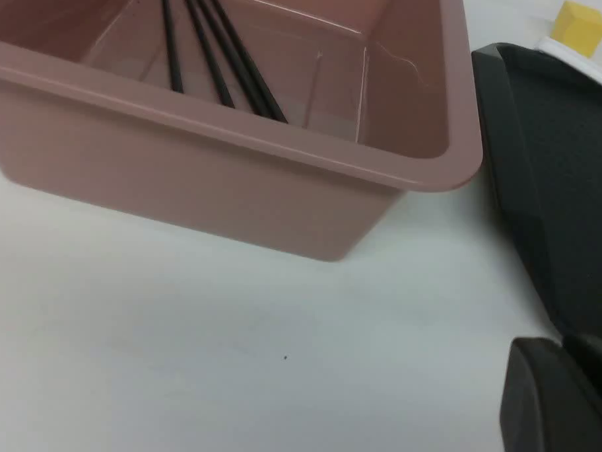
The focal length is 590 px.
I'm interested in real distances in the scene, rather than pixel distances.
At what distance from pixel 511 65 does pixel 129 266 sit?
1.160ft

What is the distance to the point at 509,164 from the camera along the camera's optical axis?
0.33 metres

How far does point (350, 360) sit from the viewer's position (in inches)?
10.07

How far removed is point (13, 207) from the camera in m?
0.27

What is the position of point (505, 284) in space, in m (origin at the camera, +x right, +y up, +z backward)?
(0.109, -0.031, -0.313)

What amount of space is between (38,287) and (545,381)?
206 mm

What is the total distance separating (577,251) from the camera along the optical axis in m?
0.33

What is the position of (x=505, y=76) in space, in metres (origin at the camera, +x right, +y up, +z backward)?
(0.140, 0.103, -0.406)

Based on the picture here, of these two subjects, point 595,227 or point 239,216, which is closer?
point 239,216

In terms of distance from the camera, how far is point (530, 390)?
3.92 inches

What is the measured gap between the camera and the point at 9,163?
25.9 centimetres

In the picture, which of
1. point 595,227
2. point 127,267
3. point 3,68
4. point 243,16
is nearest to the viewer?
point 3,68

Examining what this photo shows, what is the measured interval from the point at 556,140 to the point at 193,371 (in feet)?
1.01

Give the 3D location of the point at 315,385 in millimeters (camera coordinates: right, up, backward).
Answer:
(6, -65, -243)

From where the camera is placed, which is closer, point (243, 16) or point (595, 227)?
point (595, 227)

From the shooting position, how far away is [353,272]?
0.959 feet

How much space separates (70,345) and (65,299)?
0.02 meters

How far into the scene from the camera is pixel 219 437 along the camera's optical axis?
218 millimetres

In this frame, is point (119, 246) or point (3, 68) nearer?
point (3, 68)

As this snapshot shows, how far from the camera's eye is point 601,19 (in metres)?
0.52

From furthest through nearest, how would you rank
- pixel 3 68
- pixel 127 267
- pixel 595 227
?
pixel 595 227 → pixel 127 267 → pixel 3 68

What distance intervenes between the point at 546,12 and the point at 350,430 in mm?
515
